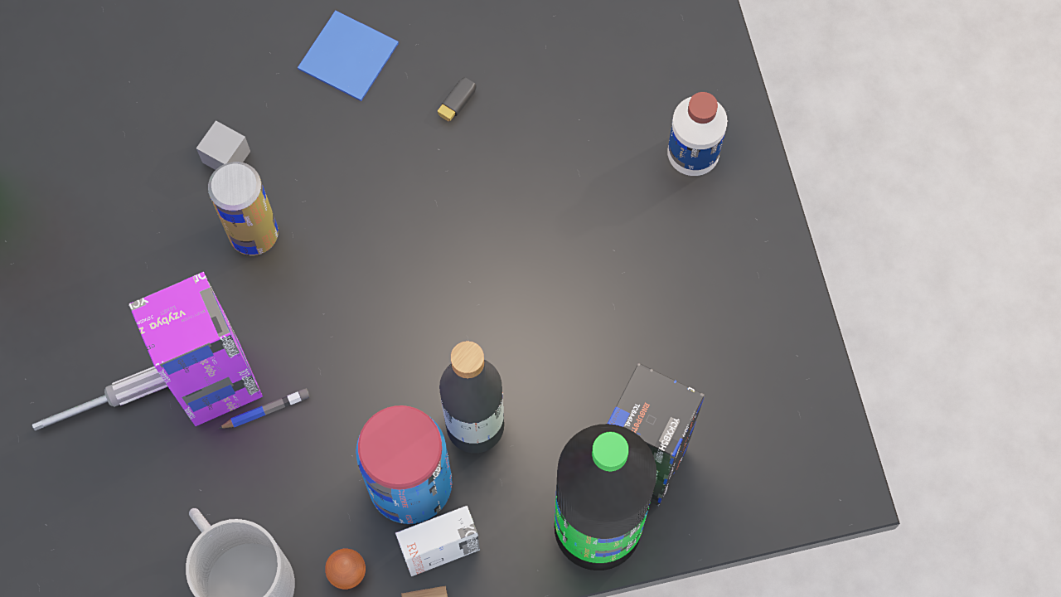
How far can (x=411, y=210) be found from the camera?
187.6 cm

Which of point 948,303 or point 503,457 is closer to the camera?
point 503,457

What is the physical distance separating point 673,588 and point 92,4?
4.009ft

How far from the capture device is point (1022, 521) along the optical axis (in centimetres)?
263.5

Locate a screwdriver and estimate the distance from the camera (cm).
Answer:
(115, 395), 178.4 cm

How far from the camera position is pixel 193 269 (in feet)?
6.081

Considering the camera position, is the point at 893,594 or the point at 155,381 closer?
the point at 155,381

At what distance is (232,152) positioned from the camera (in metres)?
1.858

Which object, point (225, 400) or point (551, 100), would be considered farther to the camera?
point (551, 100)

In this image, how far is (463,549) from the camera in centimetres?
171.9

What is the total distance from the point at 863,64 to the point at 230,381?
1520 mm

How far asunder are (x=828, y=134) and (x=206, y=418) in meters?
1.397

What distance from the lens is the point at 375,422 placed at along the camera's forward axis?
1638mm

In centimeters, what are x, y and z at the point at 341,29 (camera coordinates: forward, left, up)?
(194.5, 21.0, 30.0)

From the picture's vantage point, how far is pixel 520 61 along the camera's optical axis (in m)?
1.936

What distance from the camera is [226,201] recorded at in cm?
173.4

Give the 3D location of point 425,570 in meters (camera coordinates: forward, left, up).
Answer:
(1.744, 0.105, -0.273)

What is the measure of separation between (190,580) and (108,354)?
0.988 ft
